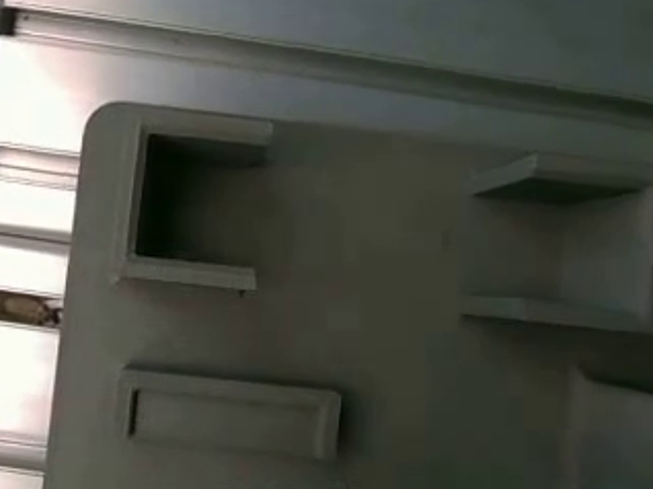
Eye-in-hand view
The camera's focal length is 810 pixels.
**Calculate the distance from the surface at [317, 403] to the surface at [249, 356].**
about 2.3 centimeters

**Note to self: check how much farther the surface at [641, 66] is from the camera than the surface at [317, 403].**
about 4.0 centimeters

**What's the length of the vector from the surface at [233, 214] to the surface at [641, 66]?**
about 12.9 centimeters

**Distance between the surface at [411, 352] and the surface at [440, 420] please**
about 2.0 centimeters

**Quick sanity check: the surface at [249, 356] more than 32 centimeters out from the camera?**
no

